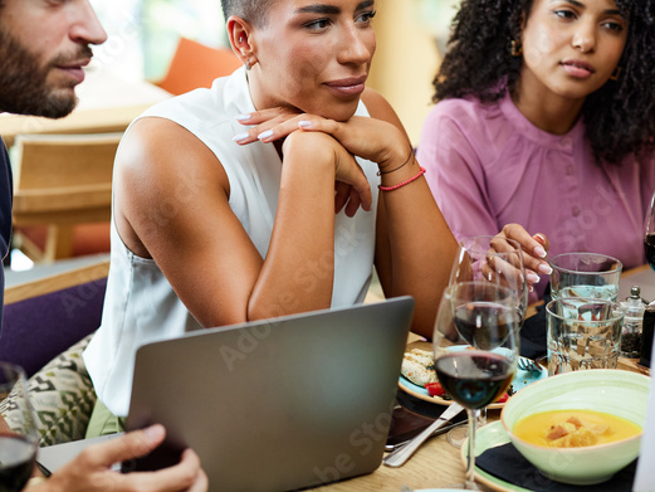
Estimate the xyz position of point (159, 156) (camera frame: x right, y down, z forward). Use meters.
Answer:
(-0.25, -0.13, 1.71)

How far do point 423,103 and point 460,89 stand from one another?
3.93 metres

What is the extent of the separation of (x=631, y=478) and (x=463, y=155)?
1162mm

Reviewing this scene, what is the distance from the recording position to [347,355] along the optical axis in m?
1.23

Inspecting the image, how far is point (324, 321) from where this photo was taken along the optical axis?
119 centimetres

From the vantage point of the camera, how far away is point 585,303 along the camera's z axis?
4.97 ft

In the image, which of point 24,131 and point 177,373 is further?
point 24,131

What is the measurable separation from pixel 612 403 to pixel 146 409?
60 cm

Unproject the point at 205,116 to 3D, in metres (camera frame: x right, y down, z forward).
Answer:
(-0.20, -0.21, 1.85)

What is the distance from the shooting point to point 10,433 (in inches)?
41.9

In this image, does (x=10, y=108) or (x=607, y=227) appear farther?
(x=607, y=227)

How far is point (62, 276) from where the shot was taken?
2019mm

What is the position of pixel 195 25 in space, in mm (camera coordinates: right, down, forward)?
(-624, -1046, 5430)

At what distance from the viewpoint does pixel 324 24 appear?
1752 millimetres

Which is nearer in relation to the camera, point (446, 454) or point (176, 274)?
point (446, 454)

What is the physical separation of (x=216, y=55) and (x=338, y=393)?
2.56 metres

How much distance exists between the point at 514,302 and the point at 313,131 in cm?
57

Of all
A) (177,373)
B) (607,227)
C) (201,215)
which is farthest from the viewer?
(607,227)

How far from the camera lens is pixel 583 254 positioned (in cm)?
160

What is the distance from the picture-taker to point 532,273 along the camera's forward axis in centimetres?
172

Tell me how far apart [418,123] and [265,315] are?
492cm

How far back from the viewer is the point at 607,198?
237cm

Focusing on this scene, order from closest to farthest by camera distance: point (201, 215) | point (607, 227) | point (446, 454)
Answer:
point (446, 454) < point (201, 215) < point (607, 227)
